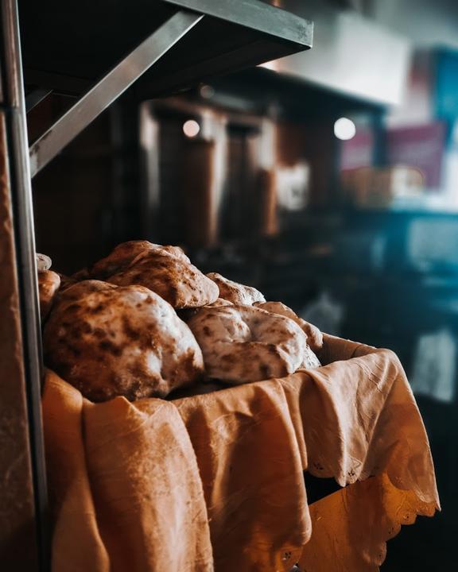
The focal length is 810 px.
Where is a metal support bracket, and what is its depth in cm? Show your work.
Location: (110, 88)
Opposite edges: (31, 163), (192, 12)
Size in the image = √((192 − 31)² + (163 − 12)²) = 221 px
True size ≈ 24.5 cm
Distance from the camera = focal length × true size ÷ size in the image = 810 × 24.5 ÷ 221 = 89.8 cm
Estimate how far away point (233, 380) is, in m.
0.961
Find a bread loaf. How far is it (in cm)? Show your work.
Location: (120, 342)
Opposite edges: (47, 323), (203, 365)
Size in the image = √((203 − 47)² + (365 − 323)²) = 162 px
True size ≈ 18.0 cm
Distance from the camera = focal length × true size ÷ size in the image = 810 × 18.0 ÷ 162 = 90.0 cm
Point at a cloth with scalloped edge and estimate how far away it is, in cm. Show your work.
Location: (254, 469)
Opposite edges: (60, 498), (428, 447)
Size in the image = √((428 − 60)² + (498 − 447)²) = 372 px
True size ≈ 43.1 cm
Distance from the camera = focal length × true size ÷ size in the image = 810 × 43.1 ÷ 372 = 93.8 cm
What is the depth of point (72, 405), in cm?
84.0
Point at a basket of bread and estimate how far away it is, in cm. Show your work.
Location: (163, 326)
Opposite edges: (41, 314), (320, 343)
Size in the image = √((320 − 41)² + (343 − 314)²) = 281 px
True size ≈ 33.2 cm
Distance from the camera = focal length × true size ÷ size in the image = 810 × 33.2 ÷ 281 = 95.7 cm
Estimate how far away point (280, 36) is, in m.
0.998
